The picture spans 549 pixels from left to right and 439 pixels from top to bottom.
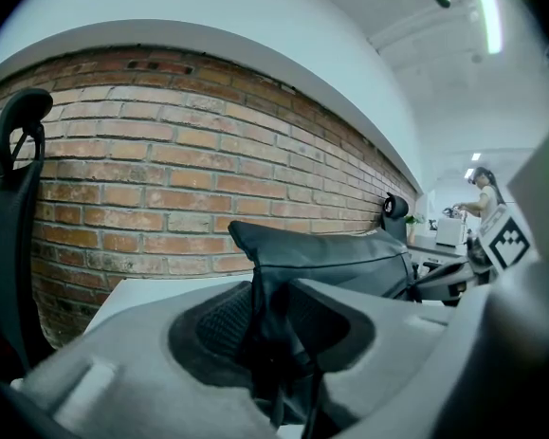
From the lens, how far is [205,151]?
1.111ft

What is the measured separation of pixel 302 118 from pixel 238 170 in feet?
1.146

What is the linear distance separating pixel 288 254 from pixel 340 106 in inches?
26.49

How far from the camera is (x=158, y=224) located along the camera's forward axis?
0.300m

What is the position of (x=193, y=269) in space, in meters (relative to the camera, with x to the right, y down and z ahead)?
(-0.222, 0.142, 0.355)

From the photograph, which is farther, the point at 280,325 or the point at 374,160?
the point at 374,160

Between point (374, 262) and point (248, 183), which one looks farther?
point (248, 183)

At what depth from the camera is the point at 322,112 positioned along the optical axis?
1.763 feet

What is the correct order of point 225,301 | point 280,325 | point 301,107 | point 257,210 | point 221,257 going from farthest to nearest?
point 301,107 → point 257,210 → point 221,257 → point 280,325 → point 225,301

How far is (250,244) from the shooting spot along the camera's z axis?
10.9cm

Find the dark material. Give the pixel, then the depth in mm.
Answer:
(338, 256), 132 mm

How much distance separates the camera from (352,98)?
0.430m

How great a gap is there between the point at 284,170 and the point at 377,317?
472mm

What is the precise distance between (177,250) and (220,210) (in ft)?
0.517

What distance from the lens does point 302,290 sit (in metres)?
0.086

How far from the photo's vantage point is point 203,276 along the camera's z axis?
36.9 cm

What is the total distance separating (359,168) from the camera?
717 mm

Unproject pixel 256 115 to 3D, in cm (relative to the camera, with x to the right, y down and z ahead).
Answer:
(-5.7, -33.8, 39.6)
